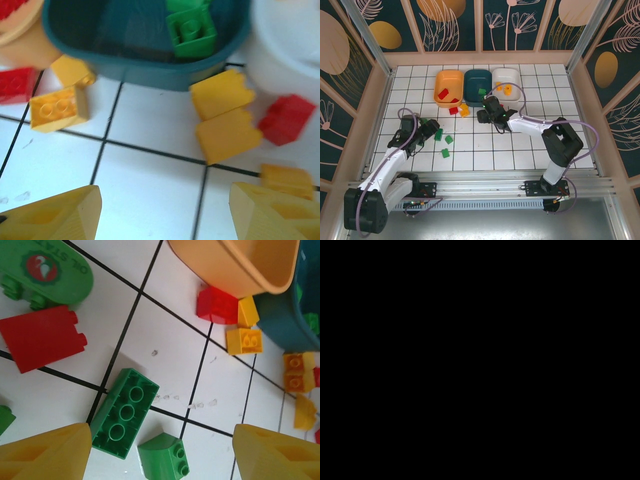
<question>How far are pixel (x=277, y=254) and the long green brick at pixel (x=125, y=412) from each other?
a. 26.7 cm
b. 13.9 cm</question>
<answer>a</answer>
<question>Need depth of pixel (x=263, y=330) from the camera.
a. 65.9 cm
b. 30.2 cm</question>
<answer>b</answer>
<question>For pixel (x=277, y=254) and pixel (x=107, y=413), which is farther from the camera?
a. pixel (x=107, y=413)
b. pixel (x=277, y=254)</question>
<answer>b</answer>
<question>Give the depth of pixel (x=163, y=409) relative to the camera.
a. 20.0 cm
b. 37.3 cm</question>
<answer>a</answer>
